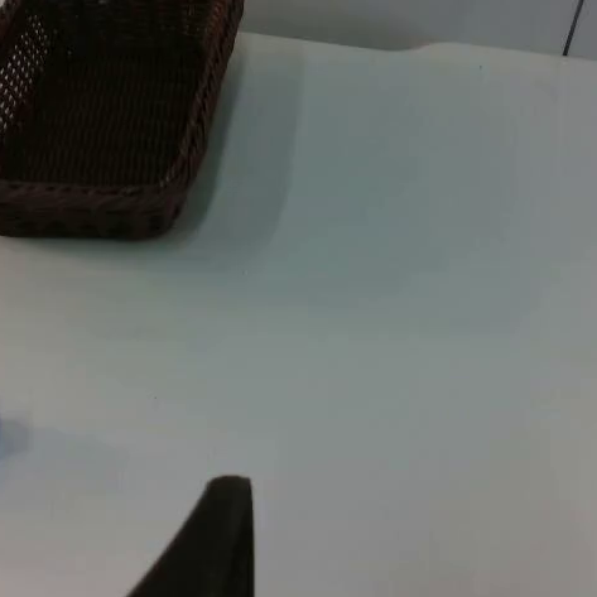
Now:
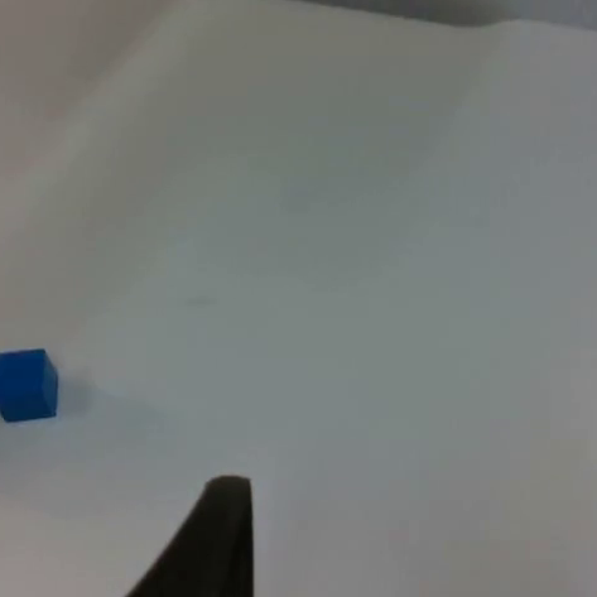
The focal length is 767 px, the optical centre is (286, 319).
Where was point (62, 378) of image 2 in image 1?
[0, 418]
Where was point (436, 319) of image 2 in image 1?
[376, 338]
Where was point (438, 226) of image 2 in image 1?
[374, 247]
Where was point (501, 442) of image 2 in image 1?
[444, 455]
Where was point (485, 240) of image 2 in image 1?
[420, 258]
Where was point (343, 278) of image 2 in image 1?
[284, 302]
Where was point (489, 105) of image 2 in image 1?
[418, 127]
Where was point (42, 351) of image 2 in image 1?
out of view
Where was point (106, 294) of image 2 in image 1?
[45, 331]
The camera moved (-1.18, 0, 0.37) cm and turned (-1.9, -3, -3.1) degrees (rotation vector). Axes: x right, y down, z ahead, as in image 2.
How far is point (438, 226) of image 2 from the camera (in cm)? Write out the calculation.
Same point in image 1: (374, 247)
Lens distortion: small
Corrected for the turn = (374, 247) rotated by (1.9, 3, 3.1) degrees = (420, 227)
Shift in x = 420 − 438 = -18 px
Pixels from centre = 420 − 286 = 134 px
Depth = (focal length × move right − pixels from centre × move ahead) ÷ shift = (767 × (-1.18) − 134 × 0.37) ÷ (-18) = (-905.06 − 49.58) ÷ (-18) = -954.64 ÷ (-18) = 53.0 cm
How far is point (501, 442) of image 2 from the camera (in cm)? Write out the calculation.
Same point in image 1: (444, 455)
Lens distortion: small
Corrected for the turn = (444, 455) rotated by (1.9, 3, 3.1) degrees = (478, 440)
Shift in x = 478 − 501 = -23 px
Pixels from centre = 478 − 286 = 192 px
Depth = (focal length × move right − pixels from centre × move ahead) ÷ shift = (767 × (-1.18) − 192 × 0.37) ÷ (-23) = (-905.06 − 71.04) ÷ (-23) = -976.1 ÷ (-23) = 42.4 cm
